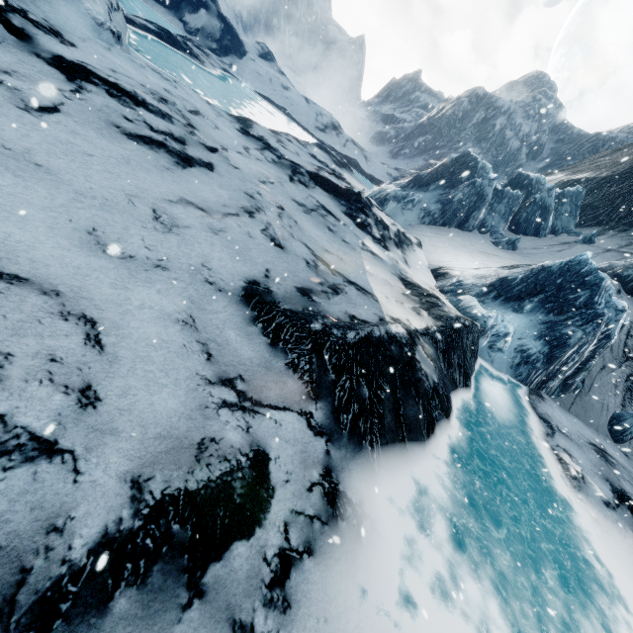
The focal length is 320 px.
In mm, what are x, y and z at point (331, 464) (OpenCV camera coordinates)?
(241, 2323, 4973)

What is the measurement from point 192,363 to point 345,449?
2.89m

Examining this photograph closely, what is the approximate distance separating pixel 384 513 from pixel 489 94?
84253 millimetres

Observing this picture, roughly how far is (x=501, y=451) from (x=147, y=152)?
1318 cm

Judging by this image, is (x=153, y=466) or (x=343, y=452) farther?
(x=343, y=452)

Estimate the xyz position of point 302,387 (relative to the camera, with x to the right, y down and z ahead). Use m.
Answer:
(-0.25, 1.25, 5.58)

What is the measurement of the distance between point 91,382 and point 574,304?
20.5 meters

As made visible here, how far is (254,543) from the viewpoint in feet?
11.5

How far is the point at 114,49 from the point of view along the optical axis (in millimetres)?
12820

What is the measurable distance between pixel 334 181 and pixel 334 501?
16.1m

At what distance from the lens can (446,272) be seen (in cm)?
1905

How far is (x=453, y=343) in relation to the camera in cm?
1060

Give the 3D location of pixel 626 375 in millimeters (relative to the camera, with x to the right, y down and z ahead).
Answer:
(16593, 3149, 16938)

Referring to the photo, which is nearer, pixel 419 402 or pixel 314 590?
pixel 314 590

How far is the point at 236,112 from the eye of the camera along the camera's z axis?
2284 cm

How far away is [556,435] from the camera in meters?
12.1

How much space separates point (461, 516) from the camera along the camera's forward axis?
6.41 m

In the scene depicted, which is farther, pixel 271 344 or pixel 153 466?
pixel 271 344

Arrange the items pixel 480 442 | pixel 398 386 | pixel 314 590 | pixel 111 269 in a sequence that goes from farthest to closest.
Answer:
pixel 480 442 → pixel 398 386 → pixel 111 269 → pixel 314 590

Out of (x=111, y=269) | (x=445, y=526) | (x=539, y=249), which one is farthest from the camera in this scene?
(x=539, y=249)

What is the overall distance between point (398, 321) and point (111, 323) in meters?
6.74

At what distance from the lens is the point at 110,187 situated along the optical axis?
6.46 m

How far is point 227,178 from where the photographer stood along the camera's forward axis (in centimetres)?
1066
